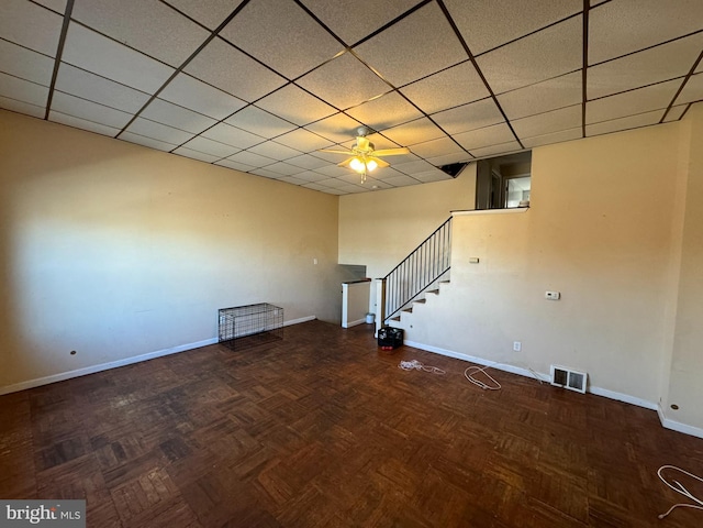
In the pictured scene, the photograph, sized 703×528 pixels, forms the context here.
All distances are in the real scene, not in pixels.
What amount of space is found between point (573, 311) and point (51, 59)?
222 inches

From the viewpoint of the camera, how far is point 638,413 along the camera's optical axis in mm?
2930

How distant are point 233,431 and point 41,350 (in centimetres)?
273

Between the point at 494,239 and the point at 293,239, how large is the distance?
12.9 feet

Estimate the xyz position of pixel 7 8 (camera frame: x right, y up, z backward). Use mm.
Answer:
(-2015, 1495, -1593)

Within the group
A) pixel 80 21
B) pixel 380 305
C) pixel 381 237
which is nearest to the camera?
pixel 80 21

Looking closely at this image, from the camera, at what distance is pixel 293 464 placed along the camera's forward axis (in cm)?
215

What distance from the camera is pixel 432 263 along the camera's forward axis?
5473mm

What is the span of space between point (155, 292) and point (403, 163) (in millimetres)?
4303

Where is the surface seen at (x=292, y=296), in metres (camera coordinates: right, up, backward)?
(-1.31, -0.72, -6.05)

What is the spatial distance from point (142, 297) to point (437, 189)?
5365 millimetres

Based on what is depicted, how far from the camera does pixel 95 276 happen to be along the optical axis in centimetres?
356

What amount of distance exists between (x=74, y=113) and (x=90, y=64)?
1310mm

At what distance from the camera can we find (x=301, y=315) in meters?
6.27

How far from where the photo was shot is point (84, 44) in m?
1.89

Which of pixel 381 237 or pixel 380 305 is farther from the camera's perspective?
pixel 381 237

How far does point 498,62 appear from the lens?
197 centimetres

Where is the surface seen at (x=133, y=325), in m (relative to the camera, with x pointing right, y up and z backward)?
(-3.13, -0.88, -3.91)

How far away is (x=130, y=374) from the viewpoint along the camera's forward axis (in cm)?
360

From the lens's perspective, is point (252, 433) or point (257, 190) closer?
point (252, 433)

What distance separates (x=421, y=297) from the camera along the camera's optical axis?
5.44 m

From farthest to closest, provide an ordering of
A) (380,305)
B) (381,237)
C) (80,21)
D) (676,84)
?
(381,237) > (380,305) > (676,84) > (80,21)

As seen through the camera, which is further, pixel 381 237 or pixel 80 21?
pixel 381 237
